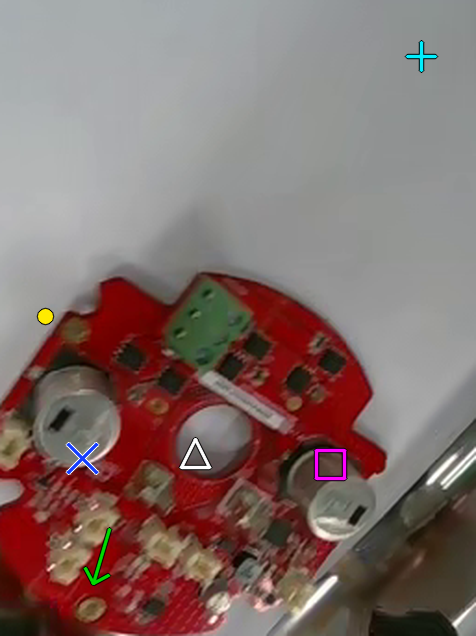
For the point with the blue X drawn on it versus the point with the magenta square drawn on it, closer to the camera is the point with the blue X drawn on it.
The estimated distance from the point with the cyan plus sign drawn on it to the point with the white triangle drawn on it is 10.1 cm.
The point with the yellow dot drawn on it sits 15.5 cm from the camera.
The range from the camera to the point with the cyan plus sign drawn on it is 15.0 cm.
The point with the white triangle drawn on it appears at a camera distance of 17.2 cm.
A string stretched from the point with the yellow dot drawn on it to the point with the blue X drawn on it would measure 3.3 cm.
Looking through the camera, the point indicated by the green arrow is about 17.0 cm away.
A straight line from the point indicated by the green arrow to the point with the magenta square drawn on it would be 6.2 cm long.
